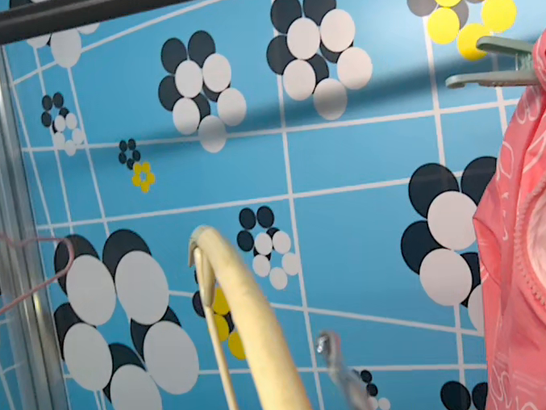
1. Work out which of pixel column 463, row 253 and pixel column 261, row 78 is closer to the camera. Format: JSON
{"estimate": "pixel column 463, row 253"}
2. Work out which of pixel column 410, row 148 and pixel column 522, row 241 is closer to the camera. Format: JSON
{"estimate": "pixel column 522, row 241"}
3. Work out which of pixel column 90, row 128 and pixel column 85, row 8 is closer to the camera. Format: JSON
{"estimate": "pixel column 85, row 8"}
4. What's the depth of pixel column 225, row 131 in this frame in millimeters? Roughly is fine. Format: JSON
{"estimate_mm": 675}
